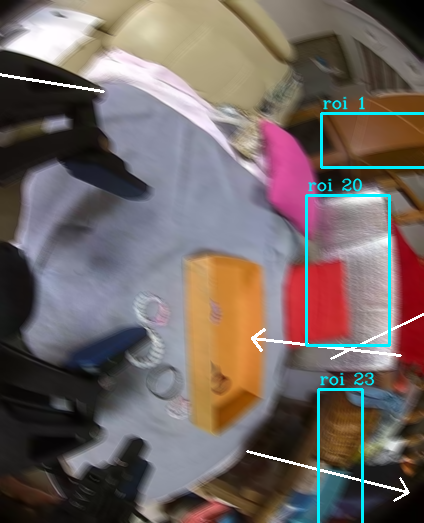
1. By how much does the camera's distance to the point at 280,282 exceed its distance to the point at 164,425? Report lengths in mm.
442 millimeters
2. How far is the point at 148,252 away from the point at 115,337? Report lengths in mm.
239 millimeters
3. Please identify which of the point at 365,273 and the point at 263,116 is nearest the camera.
the point at 263,116
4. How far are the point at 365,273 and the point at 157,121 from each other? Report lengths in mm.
1097 millimeters
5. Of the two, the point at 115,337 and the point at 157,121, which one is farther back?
the point at 157,121
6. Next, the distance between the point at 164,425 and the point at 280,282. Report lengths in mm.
624 millimeters
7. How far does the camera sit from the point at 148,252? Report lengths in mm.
324 millimeters
